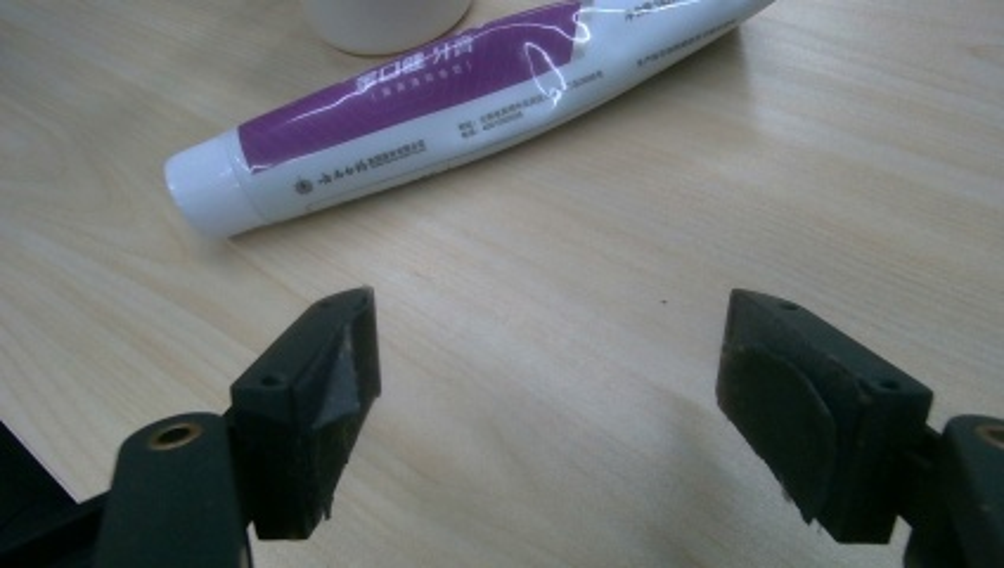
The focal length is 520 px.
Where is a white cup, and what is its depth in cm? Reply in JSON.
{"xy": [368, 27], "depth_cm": 18.5}
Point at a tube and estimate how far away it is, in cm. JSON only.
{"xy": [451, 102], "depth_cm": 14.9}
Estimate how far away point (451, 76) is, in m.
0.15
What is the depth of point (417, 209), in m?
0.16
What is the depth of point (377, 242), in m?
0.15
